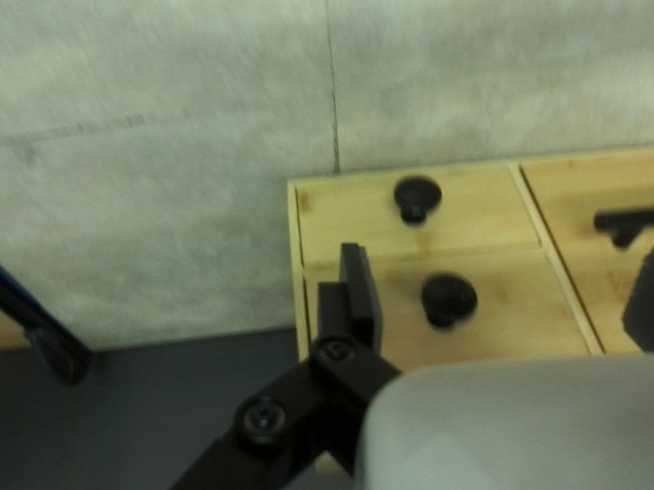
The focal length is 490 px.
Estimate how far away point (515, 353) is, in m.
0.266
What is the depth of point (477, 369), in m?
0.080
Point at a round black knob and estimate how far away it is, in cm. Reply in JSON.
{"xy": [450, 300], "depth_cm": 27.0}
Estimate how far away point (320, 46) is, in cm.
27.8
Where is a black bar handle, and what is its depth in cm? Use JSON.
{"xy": [625, 222], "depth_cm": 28.6}
